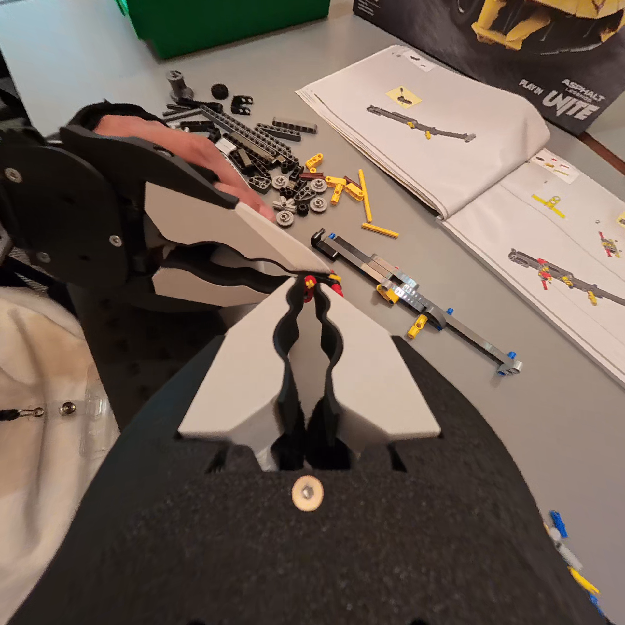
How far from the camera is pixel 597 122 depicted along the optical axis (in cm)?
35.3

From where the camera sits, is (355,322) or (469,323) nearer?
(355,322)

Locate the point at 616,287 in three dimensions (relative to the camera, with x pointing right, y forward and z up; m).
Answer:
(0.306, 0.265, 0.025)

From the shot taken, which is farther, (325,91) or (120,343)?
(325,91)

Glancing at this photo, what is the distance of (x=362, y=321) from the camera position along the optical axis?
0.103 metres

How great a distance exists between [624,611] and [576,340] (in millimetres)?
194

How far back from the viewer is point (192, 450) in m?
0.060

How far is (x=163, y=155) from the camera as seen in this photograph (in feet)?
0.377

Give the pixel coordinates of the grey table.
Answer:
(507, 439)

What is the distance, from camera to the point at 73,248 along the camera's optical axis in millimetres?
135

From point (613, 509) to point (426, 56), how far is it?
564mm

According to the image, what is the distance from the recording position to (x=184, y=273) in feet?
0.483

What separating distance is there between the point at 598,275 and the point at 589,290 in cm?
2.4

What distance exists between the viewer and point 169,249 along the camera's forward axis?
0.158 m

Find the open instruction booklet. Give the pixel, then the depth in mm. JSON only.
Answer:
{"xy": [439, 135], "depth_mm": 321}

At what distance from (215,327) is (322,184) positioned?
0.193 metres

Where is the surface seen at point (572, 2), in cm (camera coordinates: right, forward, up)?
(27.3, 27.5, 32.5)

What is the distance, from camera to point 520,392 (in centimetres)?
22.9

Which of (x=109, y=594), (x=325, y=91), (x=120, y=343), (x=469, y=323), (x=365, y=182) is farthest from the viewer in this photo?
(x=325, y=91)
